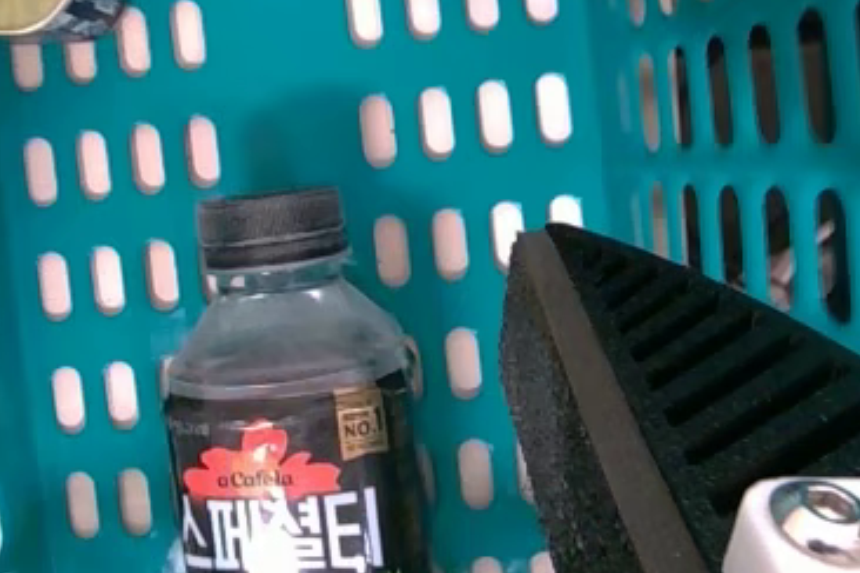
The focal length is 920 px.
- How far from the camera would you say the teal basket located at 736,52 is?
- 197 mm
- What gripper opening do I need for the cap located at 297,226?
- 17 mm
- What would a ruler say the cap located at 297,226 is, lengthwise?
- 38 mm
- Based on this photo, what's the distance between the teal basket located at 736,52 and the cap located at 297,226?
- 109 mm
